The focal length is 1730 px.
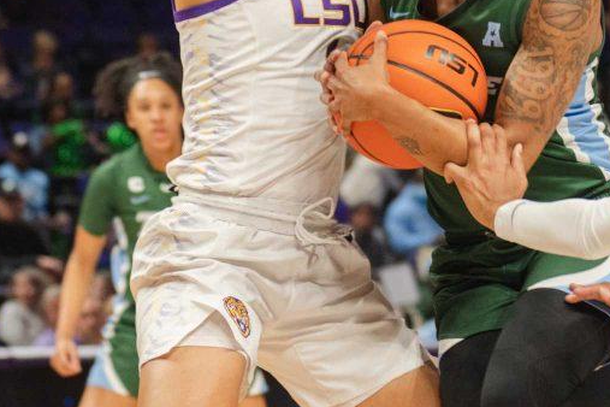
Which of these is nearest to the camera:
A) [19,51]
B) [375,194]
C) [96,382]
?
[96,382]

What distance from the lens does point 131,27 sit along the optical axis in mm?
15705

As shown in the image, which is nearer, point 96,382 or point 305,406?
point 305,406

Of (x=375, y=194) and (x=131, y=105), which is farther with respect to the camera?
(x=375, y=194)

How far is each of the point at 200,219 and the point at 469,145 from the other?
2.06 ft

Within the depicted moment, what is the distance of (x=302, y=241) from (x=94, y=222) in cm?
329

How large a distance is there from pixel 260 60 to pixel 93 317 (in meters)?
6.33

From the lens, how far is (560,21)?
150 inches

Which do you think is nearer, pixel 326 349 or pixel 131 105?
pixel 326 349

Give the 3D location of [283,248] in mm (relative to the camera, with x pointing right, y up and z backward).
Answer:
(-48, -101, -3878)

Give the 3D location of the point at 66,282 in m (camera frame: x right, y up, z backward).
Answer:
(-0.99, -0.33, -7.22)

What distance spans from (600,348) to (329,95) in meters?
0.84

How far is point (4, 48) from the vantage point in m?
14.3

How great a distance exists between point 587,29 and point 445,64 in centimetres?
34

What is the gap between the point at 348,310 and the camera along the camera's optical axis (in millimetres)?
3977

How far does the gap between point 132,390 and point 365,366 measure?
3.00 meters

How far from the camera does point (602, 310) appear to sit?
12.6ft

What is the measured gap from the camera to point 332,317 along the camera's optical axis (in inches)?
156

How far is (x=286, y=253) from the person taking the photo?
3875mm

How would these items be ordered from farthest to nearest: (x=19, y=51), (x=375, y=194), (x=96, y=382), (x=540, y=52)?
(x=19, y=51)
(x=375, y=194)
(x=96, y=382)
(x=540, y=52)

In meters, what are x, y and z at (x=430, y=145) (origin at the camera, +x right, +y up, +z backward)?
(0.27, 0.13, -3.75)

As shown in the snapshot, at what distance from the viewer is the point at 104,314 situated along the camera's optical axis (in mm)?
10096

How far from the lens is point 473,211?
12.3 ft
